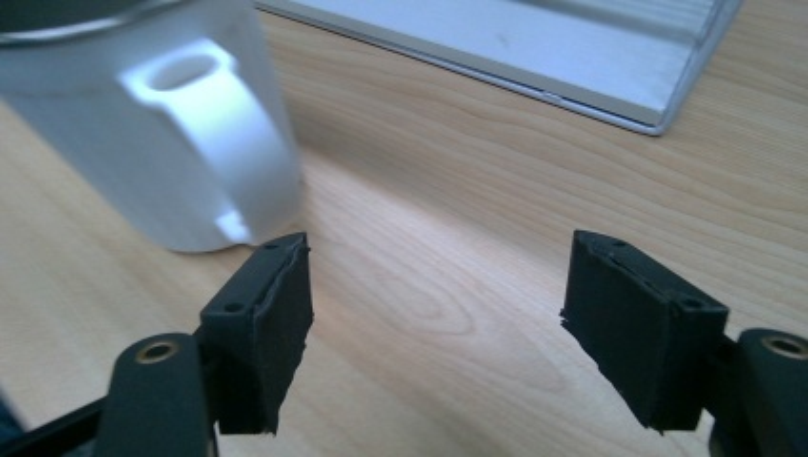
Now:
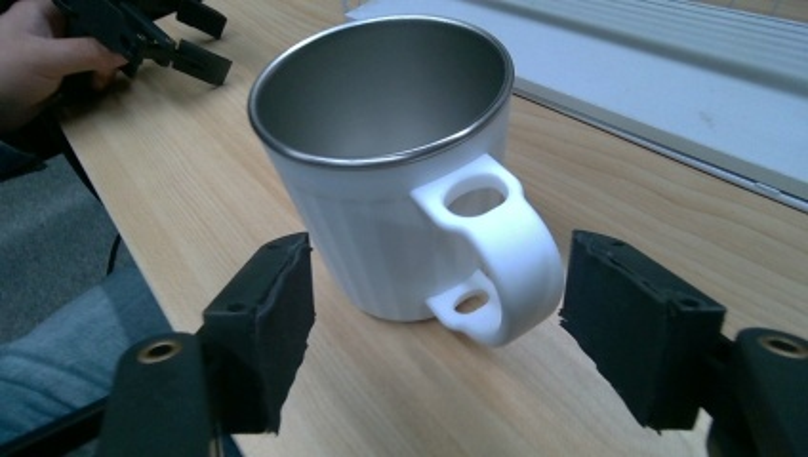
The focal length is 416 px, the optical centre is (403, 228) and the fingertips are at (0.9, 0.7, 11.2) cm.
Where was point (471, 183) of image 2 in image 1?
[187, 65]
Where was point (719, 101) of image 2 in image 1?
[513, 23]
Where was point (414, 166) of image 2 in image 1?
[118, 39]
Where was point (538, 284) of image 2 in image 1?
[261, 172]
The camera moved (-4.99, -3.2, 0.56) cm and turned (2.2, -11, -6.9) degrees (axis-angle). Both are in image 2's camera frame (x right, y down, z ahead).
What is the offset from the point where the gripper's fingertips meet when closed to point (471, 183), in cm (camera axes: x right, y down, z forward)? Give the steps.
Match in image 1: (187, 65)
Lens distortion: small
Corrected for the turn = (187, 65) rotated by (-2.2, 11, 6.9) degrees = (300, 76)
Parallax in x = 300 - 471 = -171 px
Pixels from centre = 300 - 403 = -103 px
Depth = (focal length * move right - pixels from centre * move ahead) / parallax = (416 * (-4.99) - (-103) * 0.56) / (-171) = (-2075.84 - (-57.68)) / (-171) = -2018.16 / (-171) = 11.8 cm
Right of the camera = (x - centre x) * depth / focal length = (471 - 403) * 11.8 / 416 = 1.9 cm
Down from the camera = (y - centre y) * depth / focal length = (183 - 228) * 11.8 / 416 = -1.3 cm
Offset = (right, down, depth) - fingertips = (1.9, -1.3, 11.8) - (0.9, 0.7, 11.2) = (1.0, -2.0, 0.6) cm
Would closing now pinch that exact spot? maybe
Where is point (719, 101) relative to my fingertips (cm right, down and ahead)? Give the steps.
Match in image 1: (513, 23)
Lens distortion: small
Corrected for the turn = (513, 23) rotated by (-2.2, 11, 6.9) degrees = (626, 48)
Parallax in x = 626 - 719 = -93 px
Pixels from centre = 626 - 403 = 223 px
Depth = (focal length * move right - pixels from centre * move ahead) / parallax = (416 * (-4.99) - 223 * 0.56) / (-93) = (-2075.84 - 124.88) / (-93) = -2200.72 / (-93) = 23.7 cm
Right of the camera: about 18.2 cm
Down from the camera: about -7.3 cm
Offset = (right, down, depth) - fingertips = (18.2, -7.3, 23.7) - (0.9, 0.7, 11.2) = (17.3, -8.0, 12.5) cm
Would closing now pinch that exact spot? no
